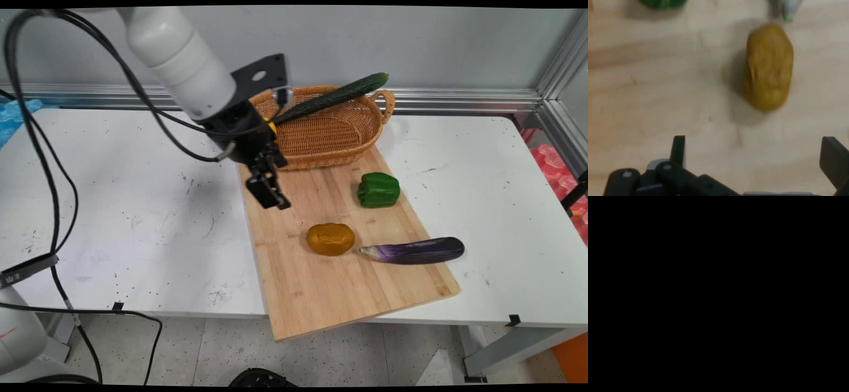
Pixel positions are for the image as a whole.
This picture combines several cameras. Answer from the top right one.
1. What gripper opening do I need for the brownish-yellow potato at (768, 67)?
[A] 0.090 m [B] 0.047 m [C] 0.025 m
B
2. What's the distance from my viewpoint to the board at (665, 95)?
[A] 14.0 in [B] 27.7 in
A
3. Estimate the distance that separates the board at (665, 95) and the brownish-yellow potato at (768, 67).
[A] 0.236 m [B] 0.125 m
B
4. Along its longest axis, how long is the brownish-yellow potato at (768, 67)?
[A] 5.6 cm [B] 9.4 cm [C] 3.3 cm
B
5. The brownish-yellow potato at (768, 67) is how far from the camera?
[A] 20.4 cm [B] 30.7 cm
B
